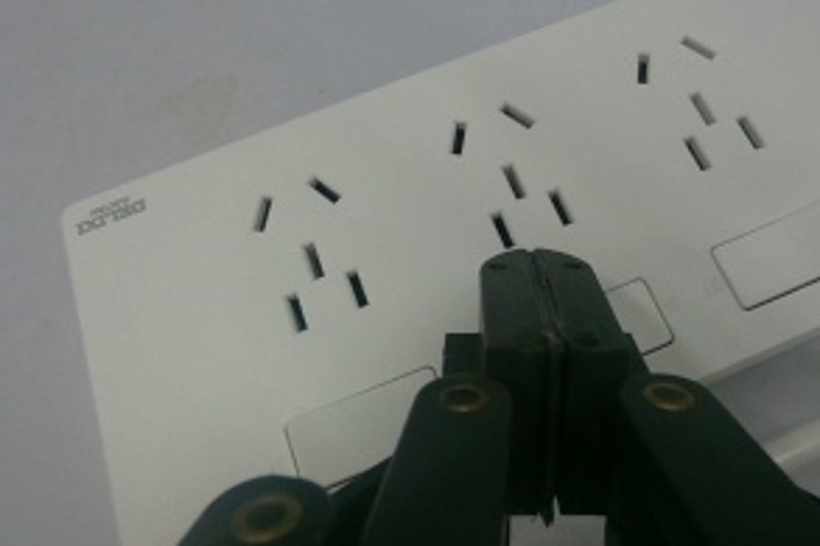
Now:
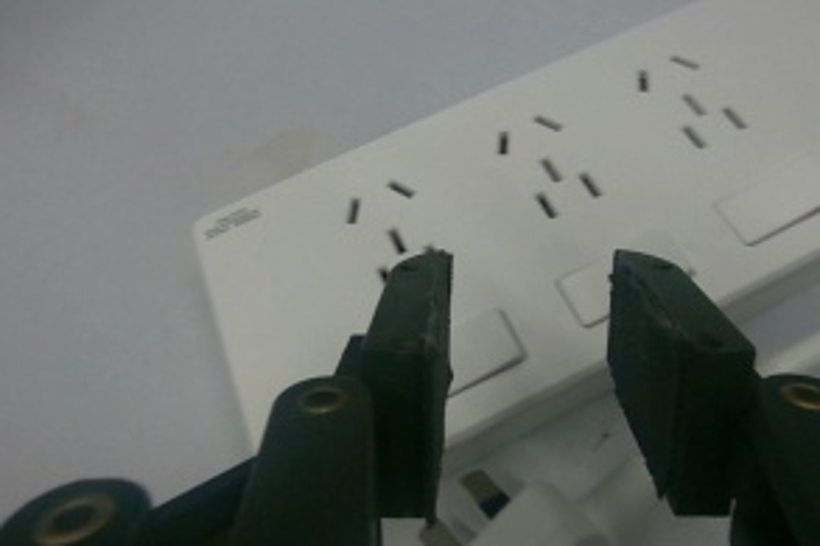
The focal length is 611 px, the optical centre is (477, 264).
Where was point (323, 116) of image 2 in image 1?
[249, 62]
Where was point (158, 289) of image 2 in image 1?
[35, 272]
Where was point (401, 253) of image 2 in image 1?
[318, 278]
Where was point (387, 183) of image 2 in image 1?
[309, 179]
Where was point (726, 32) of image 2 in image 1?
[755, 10]
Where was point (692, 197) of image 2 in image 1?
[685, 237]
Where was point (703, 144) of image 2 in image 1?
[707, 164]
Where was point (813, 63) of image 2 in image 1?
out of view
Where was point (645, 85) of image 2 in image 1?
[644, 74]
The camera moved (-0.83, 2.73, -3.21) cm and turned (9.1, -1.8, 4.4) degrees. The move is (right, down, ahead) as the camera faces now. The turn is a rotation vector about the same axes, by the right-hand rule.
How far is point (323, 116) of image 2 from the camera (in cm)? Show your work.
In image 1: (249, 62)
Lens distortion: small
Corrected for the turn = (249, 62) rotated by (-9.1, 1.8, -4.4) degrees = (268, 183)
Parallax in y = 183 - 116 = 67 px
Pixels from centre = 183 - 264 = -81 px
Depth = (focal length · move down - pixels from centre · move ahead) / parallax = (611 · 2.73 - (-81) · (-3.21)) / 67 = (1668.03 - 260.01) / 67 = 1408.02 / 67 = 21.0 cm
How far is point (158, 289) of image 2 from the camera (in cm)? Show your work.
In image 1: (35, 272)
Lens distortion: small
Corrected for the turn = (35, 272) rotated by (-9.1, 1.8, -4.4) degrees = (61, 402)
Parallax in y = 402 - 289 = 113 px
Pixels from centre = 402 - 264 = 138 px
Depth = (focal length · move down - pixels from centre · move ahead) / parallax = (611 · 2.73 - 138 · (-3.21)) / 113 = (1668.03 - (-442.98)) / 113 = 2111.01 / 113 = 18.7 cm
